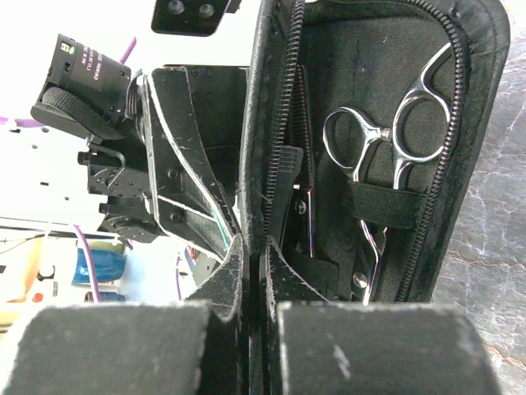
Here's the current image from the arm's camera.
- If the gripper moved a little to the left in this view, would it get closer to the scissors?
1. no
2. yes
- 1. no
- Would a small pan to the left move the zip case seen at 371,94 closer to the edge of the picture?
1. no
2. yes
- 2. yes
- With pixel x increasing to the right, is the scissors's x-coordinate minus the image centre's x positive or negative?
1. positive
2. negative
- 1. positive
